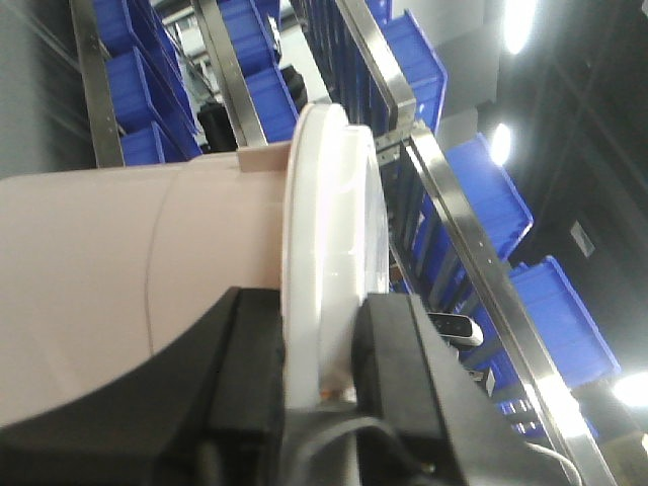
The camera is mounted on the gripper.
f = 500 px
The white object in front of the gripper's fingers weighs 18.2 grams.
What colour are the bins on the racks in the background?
The bins on the racks are blue.
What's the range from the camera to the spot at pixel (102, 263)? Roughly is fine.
about 155 mm
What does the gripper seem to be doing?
The gripper seems to be gripping or reaching for a pale object with a curved rim.
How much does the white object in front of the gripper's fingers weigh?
The white object weighs 18.2 grams.
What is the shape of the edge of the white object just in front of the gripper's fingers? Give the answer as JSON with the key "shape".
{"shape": "curved"}
